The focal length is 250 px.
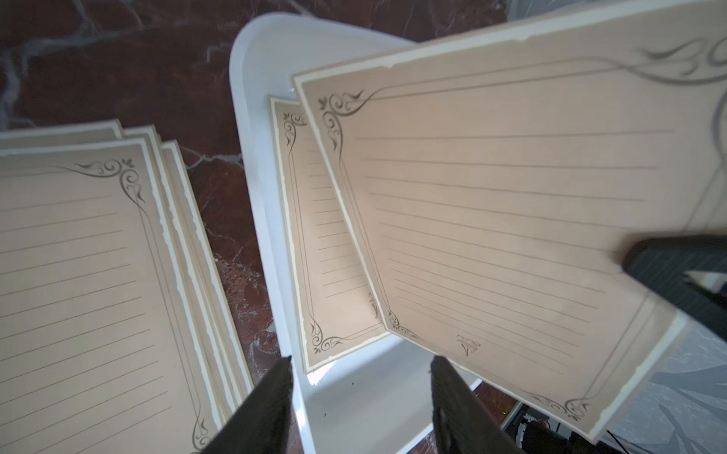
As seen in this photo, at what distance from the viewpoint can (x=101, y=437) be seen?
177 millimetres

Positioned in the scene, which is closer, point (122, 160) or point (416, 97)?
point (416, 97)

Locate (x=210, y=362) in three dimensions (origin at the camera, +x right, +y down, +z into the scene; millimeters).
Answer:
(-126, 107, 211)

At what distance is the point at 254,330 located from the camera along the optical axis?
234 millimetres

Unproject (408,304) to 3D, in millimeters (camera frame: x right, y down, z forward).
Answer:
(39, 63, 216)

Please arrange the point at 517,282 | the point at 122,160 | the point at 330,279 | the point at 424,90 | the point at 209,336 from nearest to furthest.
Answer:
the point at 424,90
the point at 517,282
the point at 122,160
the point at 209,336
the point at 330,279

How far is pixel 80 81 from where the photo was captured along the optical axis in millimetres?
178

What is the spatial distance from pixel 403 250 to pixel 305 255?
0.113 meters

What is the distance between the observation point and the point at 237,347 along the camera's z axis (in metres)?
0.221

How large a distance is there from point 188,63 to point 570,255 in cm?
29.5

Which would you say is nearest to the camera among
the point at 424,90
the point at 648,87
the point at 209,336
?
the point at 648,87

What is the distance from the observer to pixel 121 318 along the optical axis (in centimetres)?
18.4

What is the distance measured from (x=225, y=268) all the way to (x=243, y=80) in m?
0.142

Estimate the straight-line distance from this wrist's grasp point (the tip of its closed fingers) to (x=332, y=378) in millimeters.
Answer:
203

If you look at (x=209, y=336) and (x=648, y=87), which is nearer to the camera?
(x=648, y=87)

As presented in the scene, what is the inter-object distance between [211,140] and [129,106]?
0.183 feet

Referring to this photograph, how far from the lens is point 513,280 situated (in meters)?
0.143

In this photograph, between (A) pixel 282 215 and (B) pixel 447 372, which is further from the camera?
(A) pixel 282 215

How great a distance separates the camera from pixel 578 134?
9.1 cm

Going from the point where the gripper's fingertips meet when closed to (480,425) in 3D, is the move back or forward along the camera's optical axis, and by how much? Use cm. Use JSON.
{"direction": "back", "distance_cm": 3.2}

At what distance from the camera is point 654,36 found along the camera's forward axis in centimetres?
6.9

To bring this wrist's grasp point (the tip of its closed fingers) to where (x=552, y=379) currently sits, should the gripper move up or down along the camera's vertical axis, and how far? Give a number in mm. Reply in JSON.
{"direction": "down", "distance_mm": 42}

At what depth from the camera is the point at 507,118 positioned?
0.100 meters

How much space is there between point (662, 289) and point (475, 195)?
79 millimetres

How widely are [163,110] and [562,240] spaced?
11.03 inches

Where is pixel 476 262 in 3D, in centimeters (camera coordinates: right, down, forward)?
(6.8, 2.1, 15.1)

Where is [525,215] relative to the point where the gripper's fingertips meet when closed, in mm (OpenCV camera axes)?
(76, -55, 24)
